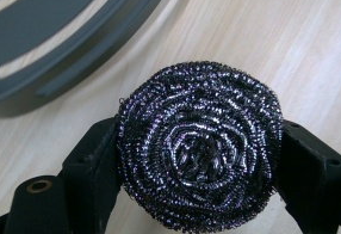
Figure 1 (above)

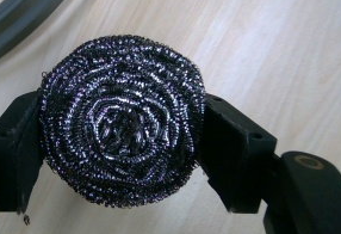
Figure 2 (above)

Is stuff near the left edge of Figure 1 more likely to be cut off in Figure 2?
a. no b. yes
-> b
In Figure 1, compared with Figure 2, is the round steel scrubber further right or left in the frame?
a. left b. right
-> b
